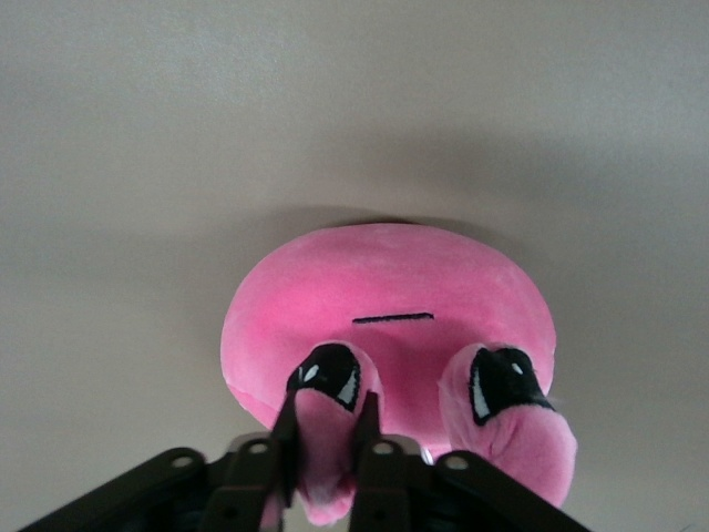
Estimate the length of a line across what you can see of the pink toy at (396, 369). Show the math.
Physical span ≈ 17.3 cm
Edges: (227, 383), (552, 357)
Span in the image = √((552 − 227)² + (383 − 357)²) = 326 px
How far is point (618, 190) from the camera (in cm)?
29.1
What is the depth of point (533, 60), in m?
0.262
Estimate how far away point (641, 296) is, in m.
0.321
